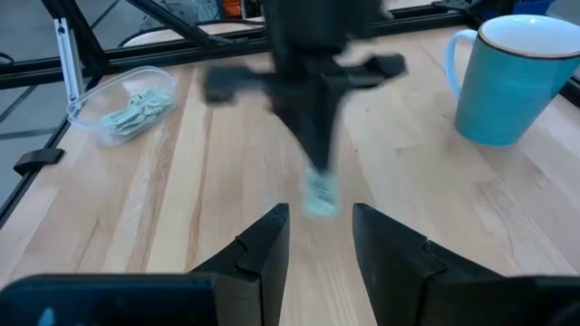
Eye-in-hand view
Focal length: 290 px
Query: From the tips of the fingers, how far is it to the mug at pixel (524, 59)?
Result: ~28.0 centimetres.
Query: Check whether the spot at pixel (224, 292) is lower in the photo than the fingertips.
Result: Yes.
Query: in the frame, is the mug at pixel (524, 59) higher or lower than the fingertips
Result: Higher.
